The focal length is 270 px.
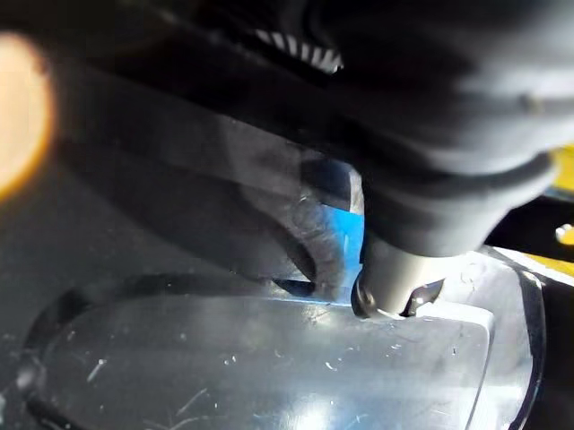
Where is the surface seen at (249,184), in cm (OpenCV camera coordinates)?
(-2.1, -1.8, 12.4)

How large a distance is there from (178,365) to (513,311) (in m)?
0.224

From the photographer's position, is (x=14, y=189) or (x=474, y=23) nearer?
(x=474, y=23)

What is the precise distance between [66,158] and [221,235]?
0.215 feet

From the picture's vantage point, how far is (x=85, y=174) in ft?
0.353

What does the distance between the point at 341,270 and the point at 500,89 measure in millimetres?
98

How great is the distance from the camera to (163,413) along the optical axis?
0.410ft

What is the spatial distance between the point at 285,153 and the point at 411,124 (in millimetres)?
71

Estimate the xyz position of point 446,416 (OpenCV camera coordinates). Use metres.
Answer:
(0.105, 0.135, 0.189)

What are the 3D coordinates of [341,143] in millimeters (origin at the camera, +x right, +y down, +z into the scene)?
(14, -24, 83)

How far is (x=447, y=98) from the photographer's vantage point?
6.6 centimetres

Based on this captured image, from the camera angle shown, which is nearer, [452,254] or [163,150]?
[452,254]

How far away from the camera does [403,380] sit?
0.169 metres

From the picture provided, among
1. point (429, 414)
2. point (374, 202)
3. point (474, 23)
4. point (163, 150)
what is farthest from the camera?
point (429, 414)

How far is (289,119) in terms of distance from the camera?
0.375 feet

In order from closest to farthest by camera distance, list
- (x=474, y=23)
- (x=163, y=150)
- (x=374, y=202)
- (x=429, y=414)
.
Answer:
(x=474, y=23) < (x=374, y=202) < (x=163, y=150) < (x=429, y=414)

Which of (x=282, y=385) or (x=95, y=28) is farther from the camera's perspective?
(x=282, y=385)

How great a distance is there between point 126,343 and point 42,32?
0.125 meters

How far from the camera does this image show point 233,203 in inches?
4.88

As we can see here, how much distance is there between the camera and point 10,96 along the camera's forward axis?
0.110m

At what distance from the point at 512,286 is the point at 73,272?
259mm

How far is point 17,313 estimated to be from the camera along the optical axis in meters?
0.104

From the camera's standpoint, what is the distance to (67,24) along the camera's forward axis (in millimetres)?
97
